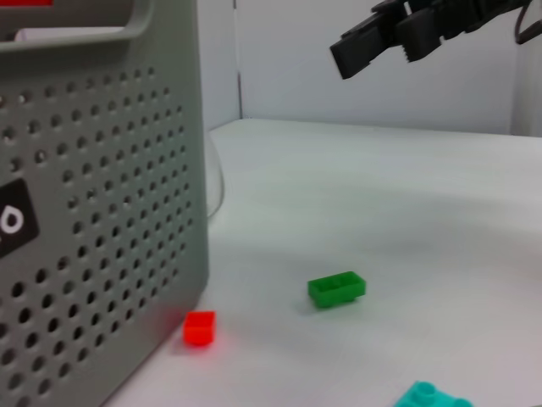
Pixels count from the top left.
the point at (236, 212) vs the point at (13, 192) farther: The point at (236, 212)
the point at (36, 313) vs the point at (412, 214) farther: The point at (412, 214)
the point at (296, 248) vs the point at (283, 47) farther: The point at (283, 47)
